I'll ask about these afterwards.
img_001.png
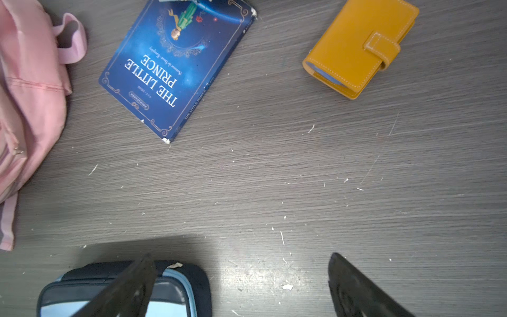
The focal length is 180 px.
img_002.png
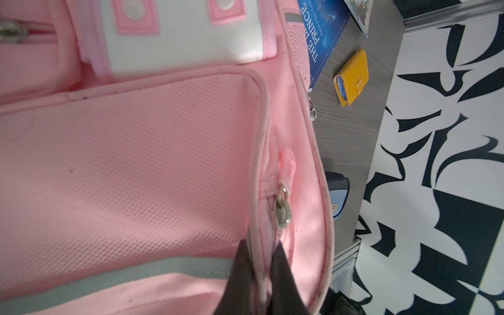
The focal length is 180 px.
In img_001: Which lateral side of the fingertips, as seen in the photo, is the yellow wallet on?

right

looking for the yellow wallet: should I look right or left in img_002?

right

